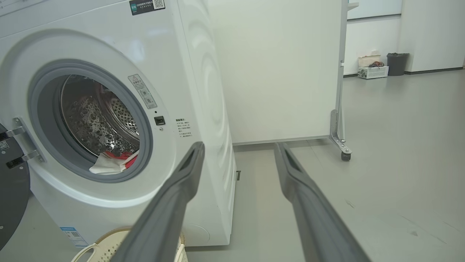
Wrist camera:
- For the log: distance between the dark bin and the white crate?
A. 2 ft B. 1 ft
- B
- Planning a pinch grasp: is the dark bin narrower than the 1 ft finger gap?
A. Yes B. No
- A
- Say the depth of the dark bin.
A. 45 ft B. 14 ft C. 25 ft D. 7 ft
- D
